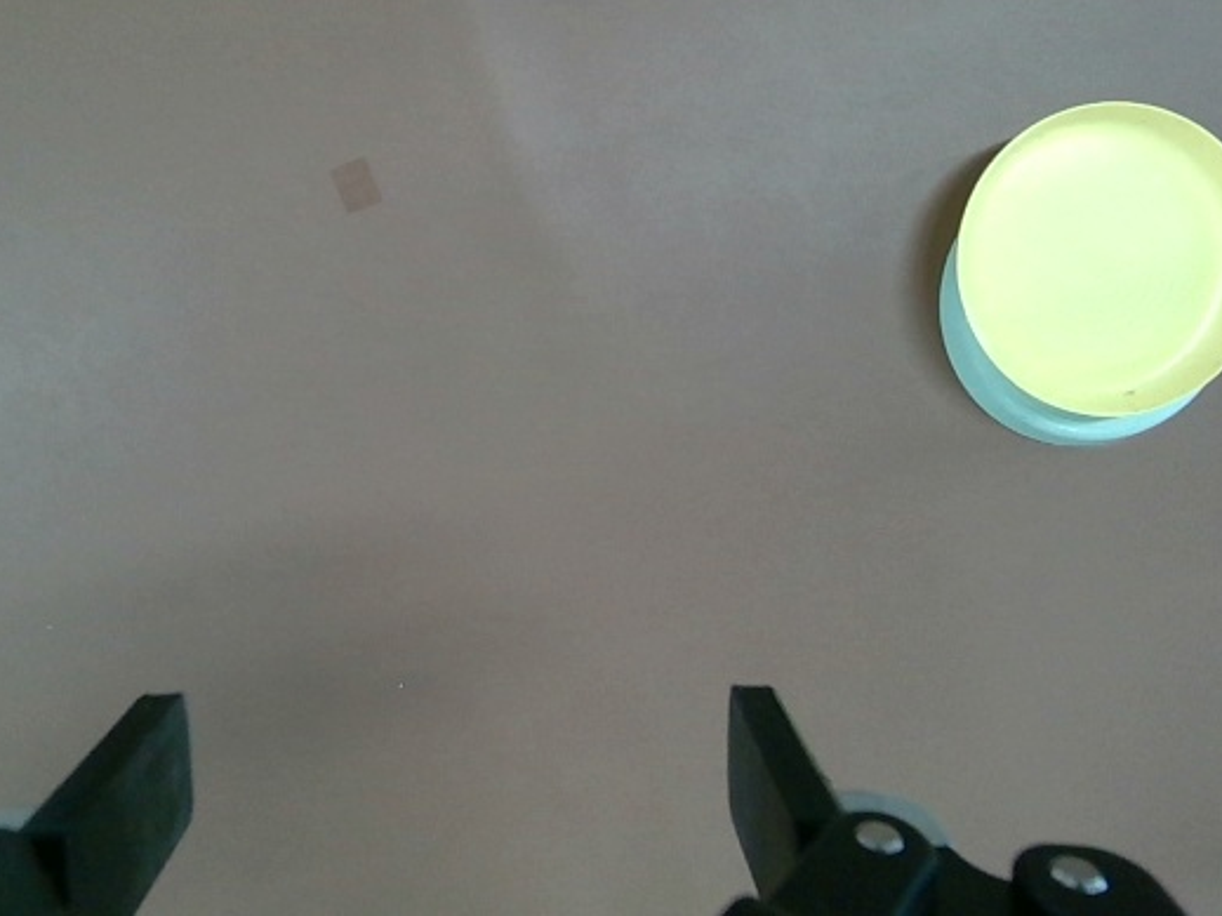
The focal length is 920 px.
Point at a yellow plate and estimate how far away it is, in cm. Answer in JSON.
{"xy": [1112, 239], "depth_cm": 53.9}
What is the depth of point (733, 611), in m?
0.579
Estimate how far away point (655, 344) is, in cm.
57.1
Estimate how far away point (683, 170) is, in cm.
56.5
